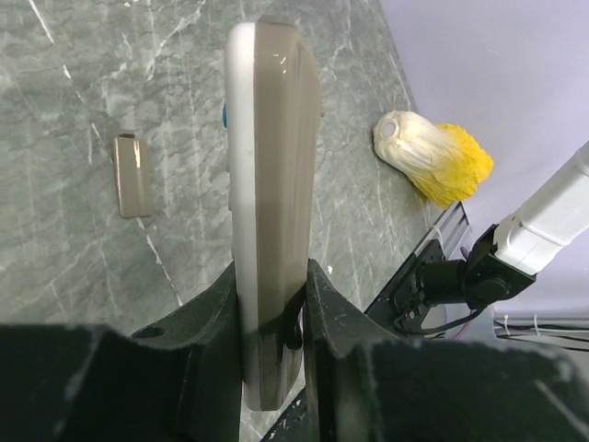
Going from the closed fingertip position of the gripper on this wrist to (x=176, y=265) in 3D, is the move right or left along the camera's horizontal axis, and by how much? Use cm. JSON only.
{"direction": "left", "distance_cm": 8.2}

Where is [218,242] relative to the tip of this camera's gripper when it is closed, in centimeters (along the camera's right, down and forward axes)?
(-5.6, -0.2, 15.2)

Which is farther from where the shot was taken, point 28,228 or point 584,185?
point 584,185

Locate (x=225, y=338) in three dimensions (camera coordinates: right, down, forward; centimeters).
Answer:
(-1.6, 2.7, 8.5)

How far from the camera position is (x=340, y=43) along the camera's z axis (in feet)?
1.701

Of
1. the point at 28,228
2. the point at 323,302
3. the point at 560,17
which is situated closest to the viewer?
the point at 323,302

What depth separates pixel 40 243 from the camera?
21.0cm

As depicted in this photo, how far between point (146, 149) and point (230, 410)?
21.9cm

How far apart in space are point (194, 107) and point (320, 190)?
6.69 inches

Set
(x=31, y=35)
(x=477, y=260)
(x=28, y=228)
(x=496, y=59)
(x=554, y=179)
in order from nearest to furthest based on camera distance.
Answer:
(x=28, y=228)
(x=31, y=35)
(x=554, y=179)
(x=477, y=260)
(x=496, y=59)

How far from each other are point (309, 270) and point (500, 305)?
2.683ft

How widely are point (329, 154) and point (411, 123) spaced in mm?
134

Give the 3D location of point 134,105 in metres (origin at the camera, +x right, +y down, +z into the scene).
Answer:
(-0.119, -0.089, 0.269)

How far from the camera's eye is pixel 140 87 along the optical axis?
10.84 inches

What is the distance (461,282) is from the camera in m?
0.480

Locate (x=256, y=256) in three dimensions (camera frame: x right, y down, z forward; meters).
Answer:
(-0.010, 0.009, 0.093)

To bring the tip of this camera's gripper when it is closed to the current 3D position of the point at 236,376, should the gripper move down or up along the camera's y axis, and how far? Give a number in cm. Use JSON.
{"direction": "down", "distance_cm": 2.7}

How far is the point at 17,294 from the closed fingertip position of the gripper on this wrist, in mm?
157

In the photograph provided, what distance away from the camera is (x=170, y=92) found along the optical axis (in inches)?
11.59

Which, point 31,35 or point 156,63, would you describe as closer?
point 31,35

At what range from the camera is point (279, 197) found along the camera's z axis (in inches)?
3.34

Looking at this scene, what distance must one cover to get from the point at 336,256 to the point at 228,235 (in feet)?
0.495

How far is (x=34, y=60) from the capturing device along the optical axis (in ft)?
0.740

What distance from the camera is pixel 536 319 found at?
28.92 inches

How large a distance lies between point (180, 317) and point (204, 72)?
0.958ft

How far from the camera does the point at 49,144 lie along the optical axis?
223mm
